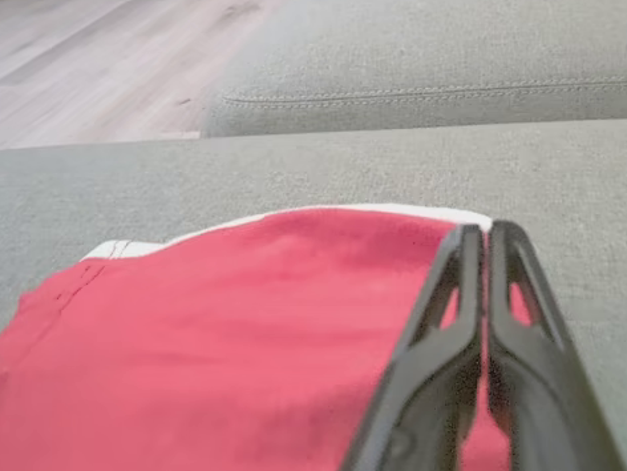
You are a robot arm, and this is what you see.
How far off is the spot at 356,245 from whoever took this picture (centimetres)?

Around 20.8 centimetres.

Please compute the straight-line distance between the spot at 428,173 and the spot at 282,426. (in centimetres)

The distance is about 19.3 centimetres.

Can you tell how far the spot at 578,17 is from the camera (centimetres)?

The depth is 53.4 centimetres.

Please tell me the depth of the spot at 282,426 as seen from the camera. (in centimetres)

The depth is 16.1 centimetres.

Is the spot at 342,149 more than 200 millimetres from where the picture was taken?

Yes.

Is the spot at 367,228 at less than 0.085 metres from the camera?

No.

